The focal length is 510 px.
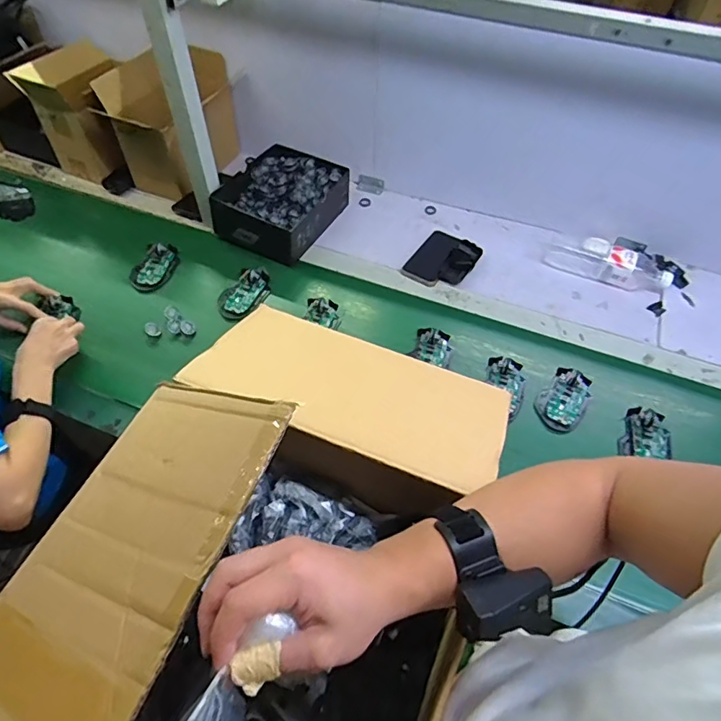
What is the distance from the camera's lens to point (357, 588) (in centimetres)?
34.8

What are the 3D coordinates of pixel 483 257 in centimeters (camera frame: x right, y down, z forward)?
(24.1, -20.3, 98.6)

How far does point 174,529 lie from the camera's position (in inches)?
15.55

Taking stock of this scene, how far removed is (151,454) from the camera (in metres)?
0.461

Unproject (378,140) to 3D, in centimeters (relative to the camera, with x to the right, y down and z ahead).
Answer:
(3.9, -48.8, 111.6)

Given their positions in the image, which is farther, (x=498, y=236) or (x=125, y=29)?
(x=125, y=29)

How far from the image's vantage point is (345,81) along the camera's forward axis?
40.36 inches

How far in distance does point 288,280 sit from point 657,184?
2.288 ft

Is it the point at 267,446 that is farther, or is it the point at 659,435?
the point at 659,435

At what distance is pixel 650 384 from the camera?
2.691 ft

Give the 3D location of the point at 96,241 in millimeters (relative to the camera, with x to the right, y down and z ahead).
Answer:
(-531, -239, 1025)

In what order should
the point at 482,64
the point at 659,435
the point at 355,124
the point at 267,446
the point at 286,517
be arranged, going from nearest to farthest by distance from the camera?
the point at 267,446 → the point at 286,517 → the point at 659,435 → the point at 482,64 → the point at 355,124

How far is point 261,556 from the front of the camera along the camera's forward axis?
1.141ft

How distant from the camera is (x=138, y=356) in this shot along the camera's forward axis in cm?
84.5

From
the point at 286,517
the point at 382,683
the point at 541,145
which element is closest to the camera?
the point at 382,683

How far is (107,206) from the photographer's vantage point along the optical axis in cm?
107.7

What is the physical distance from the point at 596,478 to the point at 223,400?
32.6 cm

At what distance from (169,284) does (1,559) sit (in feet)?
1.861

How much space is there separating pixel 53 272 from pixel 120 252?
12.3 centimetres

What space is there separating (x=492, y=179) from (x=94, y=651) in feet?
3.360

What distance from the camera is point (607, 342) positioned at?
87.2cm

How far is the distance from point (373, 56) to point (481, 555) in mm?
938
